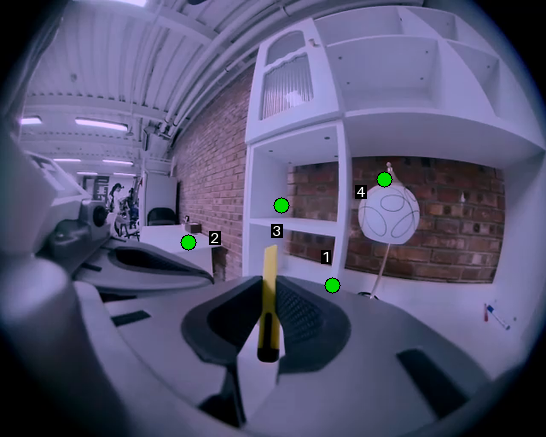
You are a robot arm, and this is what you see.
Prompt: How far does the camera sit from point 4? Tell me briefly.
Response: Around 8.6 inches.

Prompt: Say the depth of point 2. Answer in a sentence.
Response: I'd estimate 36.5 inches.

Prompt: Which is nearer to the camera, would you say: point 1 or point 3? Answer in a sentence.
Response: It looks like point 1 is nearer.

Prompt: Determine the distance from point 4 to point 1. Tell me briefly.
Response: Close to 10.1 inches.

